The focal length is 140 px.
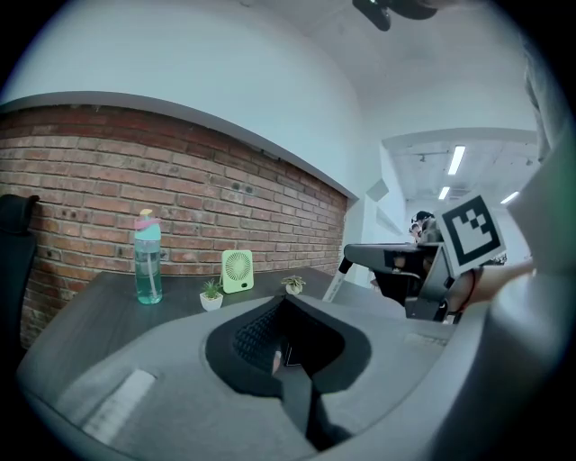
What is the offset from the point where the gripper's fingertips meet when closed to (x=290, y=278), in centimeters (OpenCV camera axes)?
(0.5, 15.6, 44.6)

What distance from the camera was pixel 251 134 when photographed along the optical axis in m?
0.535

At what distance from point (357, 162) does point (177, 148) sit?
1.446 meters

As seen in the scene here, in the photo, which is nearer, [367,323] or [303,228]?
[367,323]

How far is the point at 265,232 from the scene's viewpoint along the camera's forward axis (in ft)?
2.525

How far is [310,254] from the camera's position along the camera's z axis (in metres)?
1.048

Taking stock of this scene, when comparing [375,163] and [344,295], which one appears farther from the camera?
[375,163]

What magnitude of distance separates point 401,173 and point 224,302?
5.027 metres

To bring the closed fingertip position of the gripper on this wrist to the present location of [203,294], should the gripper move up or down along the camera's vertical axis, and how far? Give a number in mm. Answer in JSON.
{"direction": "down", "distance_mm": 144}

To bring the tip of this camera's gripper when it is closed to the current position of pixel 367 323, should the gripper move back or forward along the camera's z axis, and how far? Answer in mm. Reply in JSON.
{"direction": "back", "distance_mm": 48}

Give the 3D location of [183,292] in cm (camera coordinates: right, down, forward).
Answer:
(-37.5, 22.7, 39.3)

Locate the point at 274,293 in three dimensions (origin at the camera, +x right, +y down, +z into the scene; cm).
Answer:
(-5.6, 27.1, 54.2)

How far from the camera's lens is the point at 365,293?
631 millimetres

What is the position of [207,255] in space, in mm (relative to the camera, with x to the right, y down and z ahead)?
(-372, 121, 575)

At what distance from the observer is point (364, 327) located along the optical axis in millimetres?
59

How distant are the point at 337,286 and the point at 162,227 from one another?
65.1 centimetres

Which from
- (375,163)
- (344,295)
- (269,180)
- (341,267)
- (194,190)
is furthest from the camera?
(375,163)

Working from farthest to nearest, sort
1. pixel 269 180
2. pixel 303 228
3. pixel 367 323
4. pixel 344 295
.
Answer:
pixel 303 228, pixel 269 180, pixel 344 295, pixel 367 323

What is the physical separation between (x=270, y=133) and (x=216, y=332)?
73.2 centimetres

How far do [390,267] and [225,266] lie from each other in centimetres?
50.6

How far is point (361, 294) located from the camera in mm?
605

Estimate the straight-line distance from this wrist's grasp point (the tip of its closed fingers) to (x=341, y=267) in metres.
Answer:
0.117

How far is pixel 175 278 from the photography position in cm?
46.4

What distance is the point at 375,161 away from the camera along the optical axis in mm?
1132

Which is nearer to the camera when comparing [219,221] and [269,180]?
[219,221]

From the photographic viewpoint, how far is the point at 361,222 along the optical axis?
1235 millimetres

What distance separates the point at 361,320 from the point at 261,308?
0.219 ft
